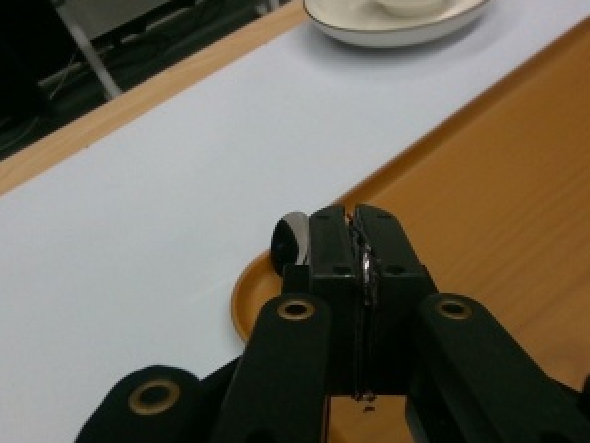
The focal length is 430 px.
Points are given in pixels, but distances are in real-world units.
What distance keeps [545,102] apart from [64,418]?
1.146 ft

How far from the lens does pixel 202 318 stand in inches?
9.52

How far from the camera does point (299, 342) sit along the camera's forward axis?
66mm

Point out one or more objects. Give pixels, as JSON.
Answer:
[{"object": "spoon", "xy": [290, 236]}]

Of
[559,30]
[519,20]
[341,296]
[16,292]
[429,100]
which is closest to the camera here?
[341,296]

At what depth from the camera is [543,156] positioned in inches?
10.31

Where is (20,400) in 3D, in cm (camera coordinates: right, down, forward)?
(-14.8, 9.7, 23.4)

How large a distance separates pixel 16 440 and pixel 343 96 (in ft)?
1.01

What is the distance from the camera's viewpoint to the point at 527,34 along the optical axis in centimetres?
35.3

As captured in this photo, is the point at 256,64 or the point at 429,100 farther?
the point at 256,64

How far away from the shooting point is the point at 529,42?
34.5cm

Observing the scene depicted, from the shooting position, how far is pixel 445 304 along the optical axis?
7.5 centimetres

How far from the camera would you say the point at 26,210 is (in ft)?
1.13

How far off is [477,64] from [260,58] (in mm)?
200

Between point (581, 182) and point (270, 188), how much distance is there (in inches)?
7.52

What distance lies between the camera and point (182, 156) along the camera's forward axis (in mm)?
347

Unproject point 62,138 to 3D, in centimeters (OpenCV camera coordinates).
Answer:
(-23.5, -8.4, 44.3)

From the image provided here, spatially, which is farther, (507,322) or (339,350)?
(507,322)
